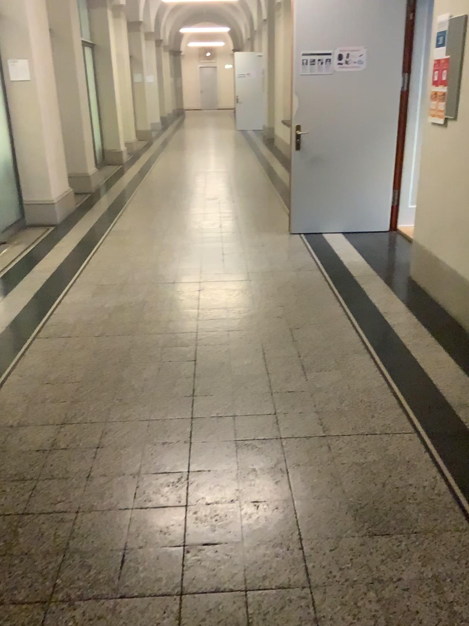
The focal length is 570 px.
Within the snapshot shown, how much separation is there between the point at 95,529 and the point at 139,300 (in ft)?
7.54

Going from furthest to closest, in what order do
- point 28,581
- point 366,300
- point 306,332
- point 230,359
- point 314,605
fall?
point 366,300 → point 306,332 → point 230,359 → point 28,581 → point 314,605

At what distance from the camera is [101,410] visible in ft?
9.20

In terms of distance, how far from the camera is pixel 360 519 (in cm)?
207

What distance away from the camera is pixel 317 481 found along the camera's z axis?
89.8 inches

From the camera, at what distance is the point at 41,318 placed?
3911 mm

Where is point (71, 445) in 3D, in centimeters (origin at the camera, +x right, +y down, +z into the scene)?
(-71, 58, 254)

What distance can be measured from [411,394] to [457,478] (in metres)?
0.66

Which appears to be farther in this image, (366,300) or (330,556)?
(366,300)

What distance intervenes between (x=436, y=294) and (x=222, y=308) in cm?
151

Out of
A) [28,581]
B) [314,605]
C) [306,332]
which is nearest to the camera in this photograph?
[314,605]

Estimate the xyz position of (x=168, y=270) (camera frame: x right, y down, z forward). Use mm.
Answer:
(-547, -356, 4779)

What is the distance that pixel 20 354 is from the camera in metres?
3.40

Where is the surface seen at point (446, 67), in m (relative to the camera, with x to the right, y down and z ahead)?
(1.37, -1.58, 3.64)

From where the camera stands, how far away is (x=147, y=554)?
1949 mm

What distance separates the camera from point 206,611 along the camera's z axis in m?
1.73

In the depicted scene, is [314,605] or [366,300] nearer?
[314,605]

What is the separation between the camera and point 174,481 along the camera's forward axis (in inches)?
90.3

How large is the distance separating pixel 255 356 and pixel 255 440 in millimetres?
822

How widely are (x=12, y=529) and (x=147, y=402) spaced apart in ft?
3.03

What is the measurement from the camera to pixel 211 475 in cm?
232

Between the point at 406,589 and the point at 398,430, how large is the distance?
0.90m
